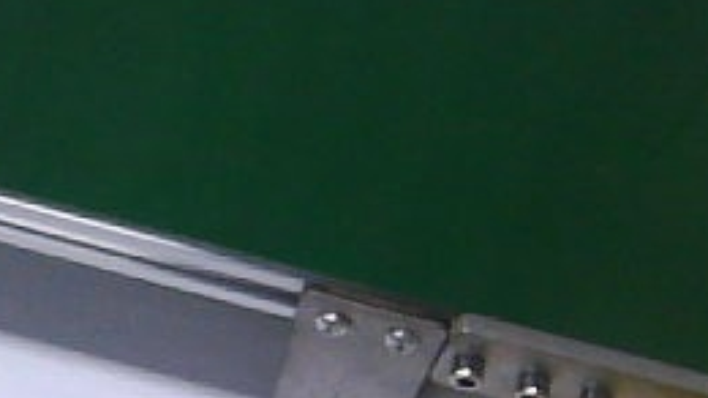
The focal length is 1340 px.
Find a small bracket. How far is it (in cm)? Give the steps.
Location: (360, 358)
Edge pixels: (289, 348), (423, 385)
Apparent span = sqrt((423 - 289)^2 + (385 - 348)^2) = 139 px
Actual span ≈ 3.3 cm
Depth = focal length * actual span / apparent span = 1340 * 3.3 / 139 = 31.8 cm
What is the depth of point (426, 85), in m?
0.32
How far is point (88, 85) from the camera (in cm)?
31.4
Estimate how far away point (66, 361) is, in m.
0.36
